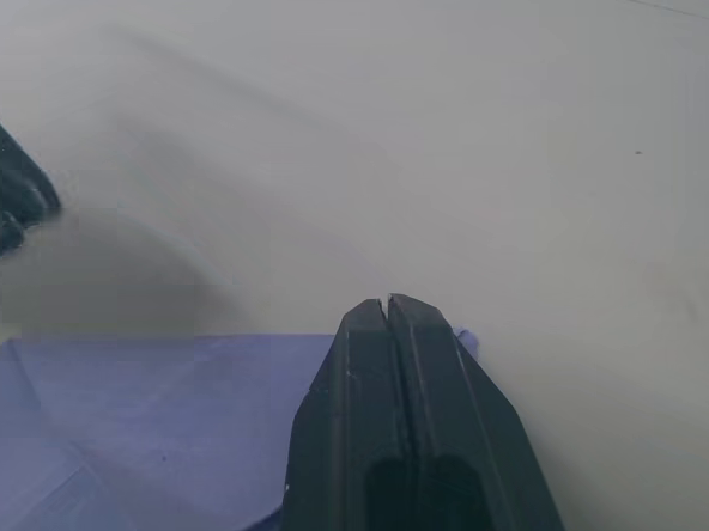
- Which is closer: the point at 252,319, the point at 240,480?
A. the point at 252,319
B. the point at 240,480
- B. the point at 240,480
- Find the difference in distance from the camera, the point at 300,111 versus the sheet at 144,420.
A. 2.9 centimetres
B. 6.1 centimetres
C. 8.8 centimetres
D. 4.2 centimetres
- B. 6.1 centimetres
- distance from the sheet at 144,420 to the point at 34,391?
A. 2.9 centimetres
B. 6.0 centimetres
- A. 2.9 centimetres
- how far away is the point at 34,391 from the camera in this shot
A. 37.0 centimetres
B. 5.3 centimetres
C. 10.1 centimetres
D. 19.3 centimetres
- C. 10.1 centimetres
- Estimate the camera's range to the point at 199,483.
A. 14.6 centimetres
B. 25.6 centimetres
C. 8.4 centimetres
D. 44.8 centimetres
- C. 8.4 centimetres
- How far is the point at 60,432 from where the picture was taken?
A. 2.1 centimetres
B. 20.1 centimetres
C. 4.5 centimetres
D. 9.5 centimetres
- D. 9.5 centimetres
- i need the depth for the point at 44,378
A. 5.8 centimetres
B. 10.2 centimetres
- B. 10.2 centimetres
